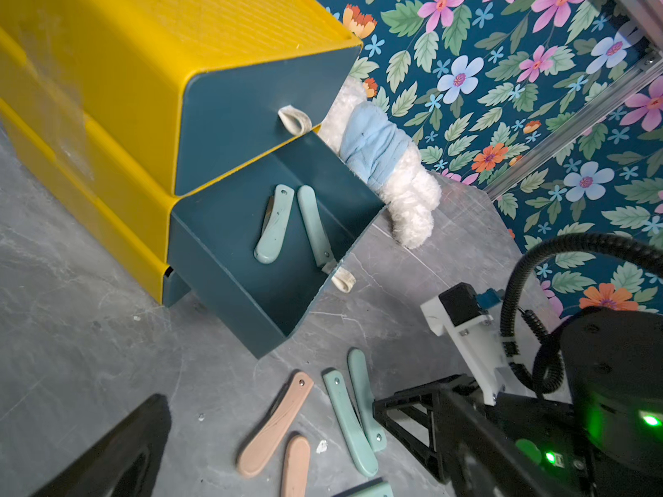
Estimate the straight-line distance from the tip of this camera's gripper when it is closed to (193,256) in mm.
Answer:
125

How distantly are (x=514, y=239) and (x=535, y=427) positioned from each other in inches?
29.88

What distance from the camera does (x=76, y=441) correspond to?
186 mm

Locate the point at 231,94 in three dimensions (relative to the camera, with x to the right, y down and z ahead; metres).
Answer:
(-0.050, -0.071, 0.133)

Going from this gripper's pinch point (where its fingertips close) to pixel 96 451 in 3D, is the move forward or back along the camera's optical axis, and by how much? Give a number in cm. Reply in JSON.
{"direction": "back", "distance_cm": 3.2}

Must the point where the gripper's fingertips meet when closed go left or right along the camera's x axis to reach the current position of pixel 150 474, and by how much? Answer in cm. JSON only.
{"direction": "left", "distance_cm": 4.5}

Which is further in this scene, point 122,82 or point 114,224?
point 114,224

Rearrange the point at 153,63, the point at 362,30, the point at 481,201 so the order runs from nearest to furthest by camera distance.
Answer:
the point at 153,63 → the point at 362,30 → the point at 481,201

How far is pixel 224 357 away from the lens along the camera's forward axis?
26.7 cm

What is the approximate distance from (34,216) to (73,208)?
1.64 inches

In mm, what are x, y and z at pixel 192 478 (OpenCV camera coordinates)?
(-111, 171, 210)

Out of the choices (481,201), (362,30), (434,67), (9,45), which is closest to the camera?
(9,45)

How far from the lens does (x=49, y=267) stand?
0.750 feet

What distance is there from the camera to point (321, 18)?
215 millimetres

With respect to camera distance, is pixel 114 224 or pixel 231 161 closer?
pixel 231 161

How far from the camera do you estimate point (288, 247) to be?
0.891 feet

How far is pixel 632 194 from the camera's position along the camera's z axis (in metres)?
0.652

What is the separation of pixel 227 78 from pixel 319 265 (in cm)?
17.8

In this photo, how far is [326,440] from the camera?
10.89 inches

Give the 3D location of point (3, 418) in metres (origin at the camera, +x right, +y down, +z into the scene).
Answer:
(-0.229, 0.112, 0.173)

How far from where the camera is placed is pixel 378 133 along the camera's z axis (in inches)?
18.71

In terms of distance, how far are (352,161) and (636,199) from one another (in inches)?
24.90

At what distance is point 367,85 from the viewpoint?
56.8 cm

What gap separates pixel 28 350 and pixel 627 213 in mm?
995

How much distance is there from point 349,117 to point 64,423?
486mm

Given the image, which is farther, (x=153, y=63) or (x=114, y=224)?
(x=114, y=224)

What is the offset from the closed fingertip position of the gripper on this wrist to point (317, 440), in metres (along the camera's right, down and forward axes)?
(-0.008, 0.126, 0.178)
